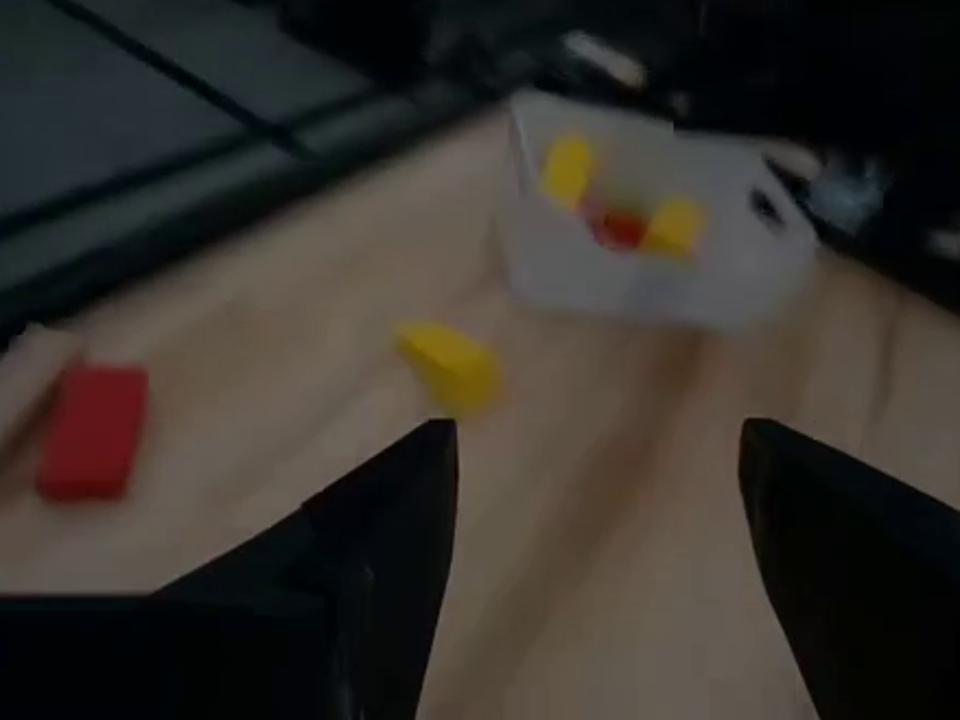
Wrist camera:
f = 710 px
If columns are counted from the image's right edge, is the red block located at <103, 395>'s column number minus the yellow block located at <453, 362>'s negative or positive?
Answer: positive
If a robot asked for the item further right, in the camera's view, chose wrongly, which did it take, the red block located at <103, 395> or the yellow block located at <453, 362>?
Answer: the red block
